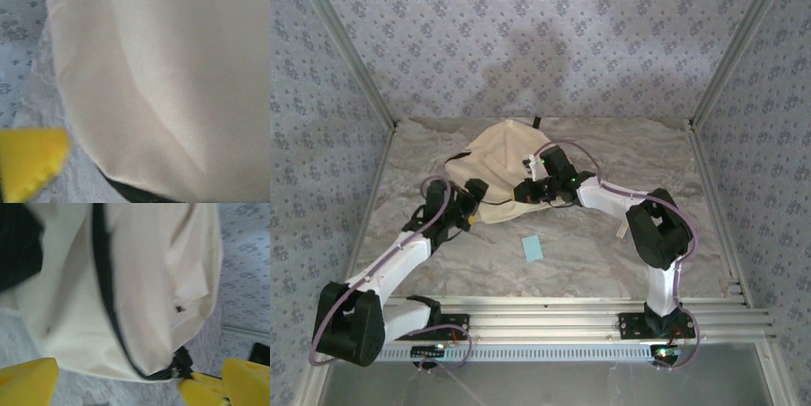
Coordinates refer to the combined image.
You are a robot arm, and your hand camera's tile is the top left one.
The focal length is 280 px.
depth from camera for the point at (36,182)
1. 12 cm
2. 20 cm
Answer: 2. 20 cm
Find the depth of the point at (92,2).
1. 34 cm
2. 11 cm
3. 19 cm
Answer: 3. 19 cm
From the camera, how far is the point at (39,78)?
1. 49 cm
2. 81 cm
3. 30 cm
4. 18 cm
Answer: 1. 49 cm
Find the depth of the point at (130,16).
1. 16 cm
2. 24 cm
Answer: 1. 16 cm
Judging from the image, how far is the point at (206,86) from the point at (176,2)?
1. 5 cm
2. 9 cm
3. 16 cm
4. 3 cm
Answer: 1. 5 cm
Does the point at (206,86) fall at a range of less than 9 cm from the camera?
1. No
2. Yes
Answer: 1. No
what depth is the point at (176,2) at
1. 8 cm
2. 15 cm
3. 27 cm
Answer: 2. 15 cm
